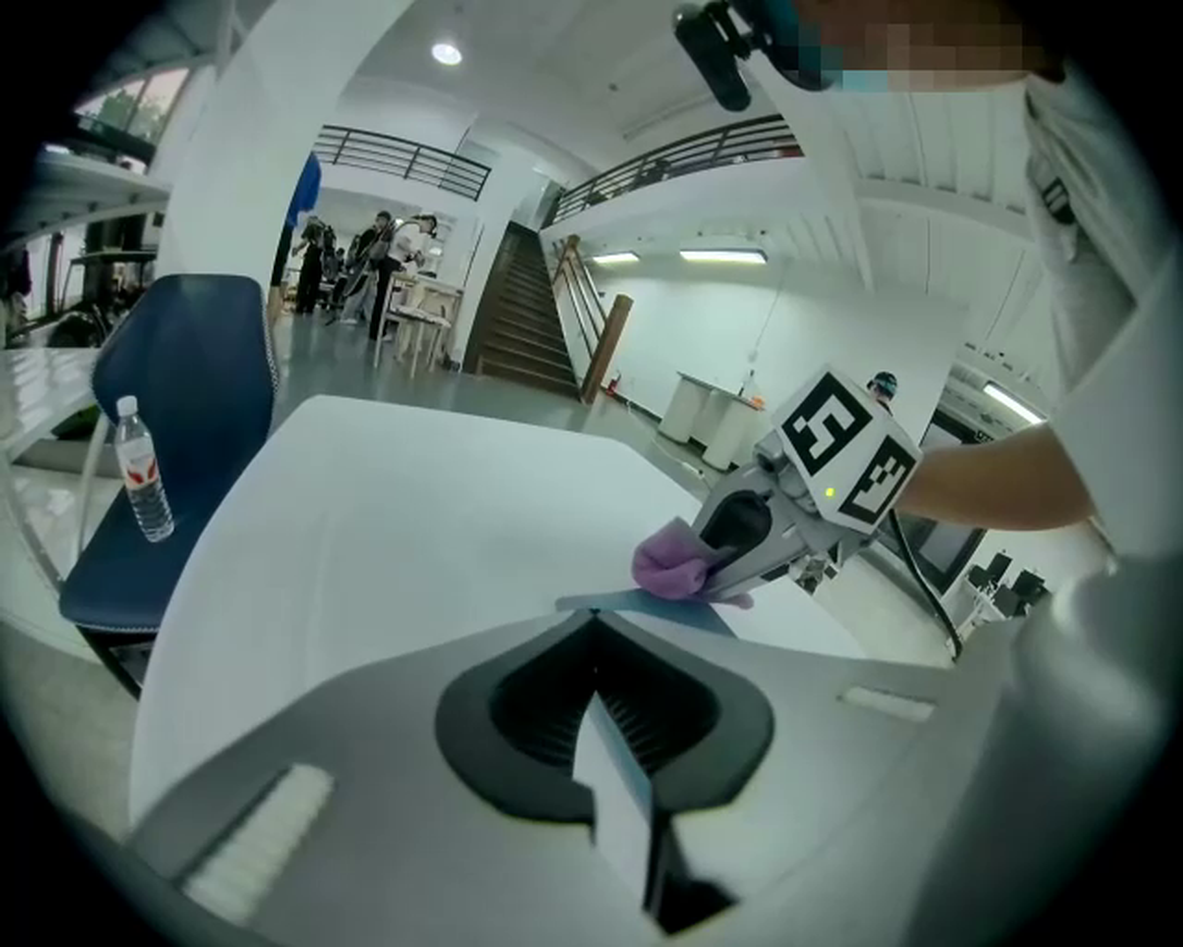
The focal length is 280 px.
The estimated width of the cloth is sixty millimetres.
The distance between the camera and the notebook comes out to two hundred eighteen millimetres.
